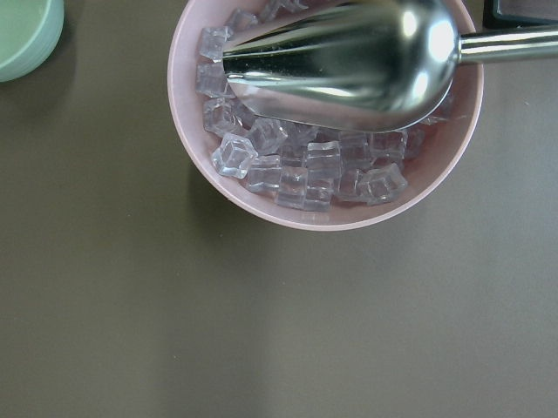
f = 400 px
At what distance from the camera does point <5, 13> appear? 36.0 centimeters.
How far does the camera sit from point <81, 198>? 35.0 centimeters.
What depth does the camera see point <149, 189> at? 34.9 centimeters.
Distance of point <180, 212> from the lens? 34.7 centimeters.
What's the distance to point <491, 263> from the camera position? 33.7 centimeters.
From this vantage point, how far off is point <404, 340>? 33.4 centimeters.
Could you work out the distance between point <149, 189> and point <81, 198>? 6.0 centimeters.
